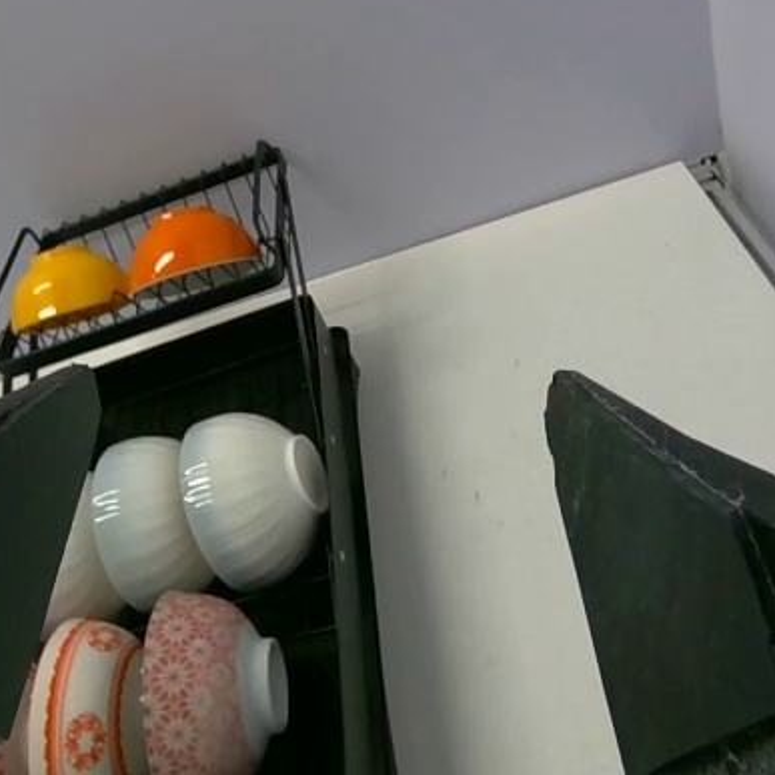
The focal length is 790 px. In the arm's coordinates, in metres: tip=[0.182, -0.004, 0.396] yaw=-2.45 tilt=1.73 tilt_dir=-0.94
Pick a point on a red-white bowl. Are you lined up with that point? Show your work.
Red-white bowl: pixel (215, 679)
Spot straight below the gripper: below the picture
Error right in the picture: about -0.169 m
Error up in the picture: about 0.075 m
Picture right, in the arm's axes = (cos(yaw), sin(yaw)) = (cos(-2.45), sin(-2.45)) = (-0.770, -0.638)
Picture up, in the arm's axes = (-sin(yaw), cos(yaw)) = (0.638, -0.770)
Move = error right * picture right + error up * picture up = -0.169 * (-0.770, -0.638) + 0.075 * (0.638, -0.770) = (0.178, 0.050) m
Target = tip + move = (0.182, -0.004) + (0.178, 0.050) = (0.360, 0.046) m
Distance to move = sqrt(0.178^2 + 0.050^2) = 0.185 m
Lined up (within 0.02 m)? 0.185 >= 0.02, so no
